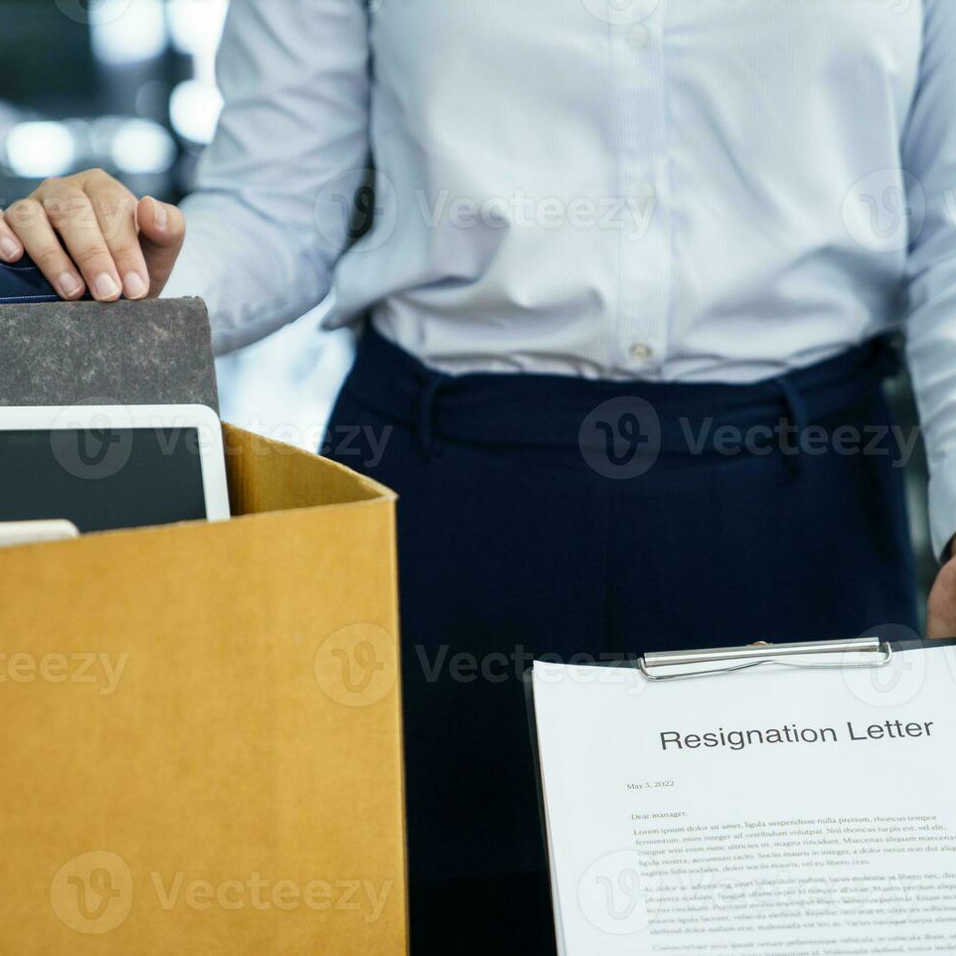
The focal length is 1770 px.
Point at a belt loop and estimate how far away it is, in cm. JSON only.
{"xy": [794, 421], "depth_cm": 103.9}
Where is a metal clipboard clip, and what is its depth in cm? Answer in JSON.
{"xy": [766, 656], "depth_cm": 74.6}
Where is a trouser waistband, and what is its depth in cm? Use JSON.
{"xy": [611, 404], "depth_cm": 104.2}
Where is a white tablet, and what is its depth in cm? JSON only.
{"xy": [38, 466], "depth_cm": 75.0}
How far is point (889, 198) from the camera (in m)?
1.043
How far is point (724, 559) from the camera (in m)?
1.051
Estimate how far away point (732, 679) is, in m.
0.745
